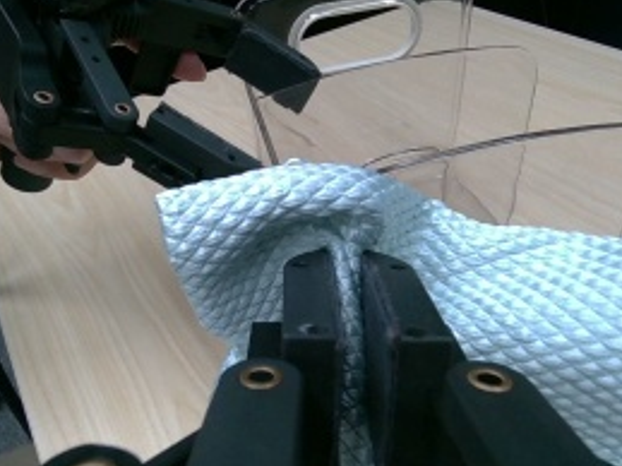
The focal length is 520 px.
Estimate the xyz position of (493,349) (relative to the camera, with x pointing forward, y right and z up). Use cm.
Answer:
(10.0, 3.5, -2.2)

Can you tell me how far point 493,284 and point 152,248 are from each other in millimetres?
287

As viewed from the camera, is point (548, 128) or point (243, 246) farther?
point (548, 128)

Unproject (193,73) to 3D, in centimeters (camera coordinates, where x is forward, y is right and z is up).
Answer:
(23.7, -5.3, 7.2)

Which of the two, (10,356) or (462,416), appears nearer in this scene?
(462,416)

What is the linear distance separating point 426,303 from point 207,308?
46 millimetres

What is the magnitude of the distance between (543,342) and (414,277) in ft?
0.095

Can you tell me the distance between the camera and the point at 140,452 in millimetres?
242

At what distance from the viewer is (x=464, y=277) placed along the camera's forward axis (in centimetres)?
11.3

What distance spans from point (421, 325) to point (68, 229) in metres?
0.358

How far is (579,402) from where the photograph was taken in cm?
9.5

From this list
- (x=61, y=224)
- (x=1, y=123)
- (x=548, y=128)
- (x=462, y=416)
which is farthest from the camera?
(x=548, y=128)

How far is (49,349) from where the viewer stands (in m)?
0.292

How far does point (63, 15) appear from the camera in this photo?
17.2 centimetres

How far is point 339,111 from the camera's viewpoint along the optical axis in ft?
0.869

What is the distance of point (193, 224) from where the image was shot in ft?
0.313

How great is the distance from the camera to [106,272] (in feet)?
1.109

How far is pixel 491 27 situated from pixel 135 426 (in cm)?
56.6

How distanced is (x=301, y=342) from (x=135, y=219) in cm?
33.4

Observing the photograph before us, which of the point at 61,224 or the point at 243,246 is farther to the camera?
the point at 61,224

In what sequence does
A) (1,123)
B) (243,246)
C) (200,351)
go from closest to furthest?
(243,246) < (1,123) < (200,351)

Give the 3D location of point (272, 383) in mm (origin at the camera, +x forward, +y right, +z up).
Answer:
(65, -5, -19)

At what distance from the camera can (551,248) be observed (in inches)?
4.21
